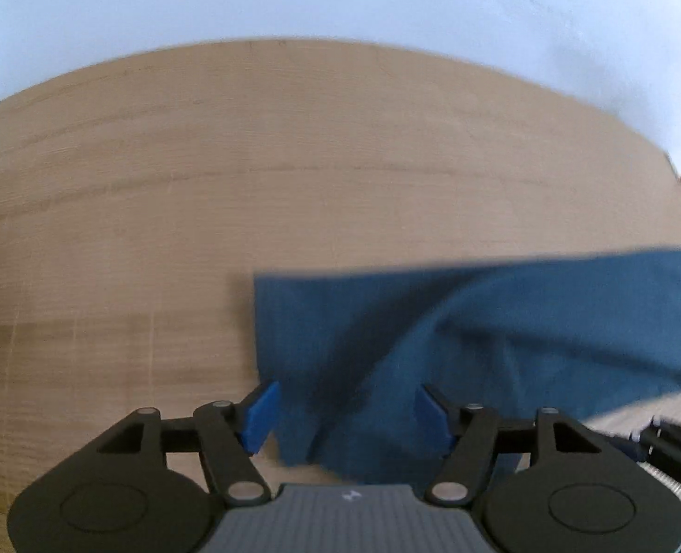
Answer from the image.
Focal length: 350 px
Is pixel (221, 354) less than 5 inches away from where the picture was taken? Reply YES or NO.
NO

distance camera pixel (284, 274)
219 millimetres, roughly.

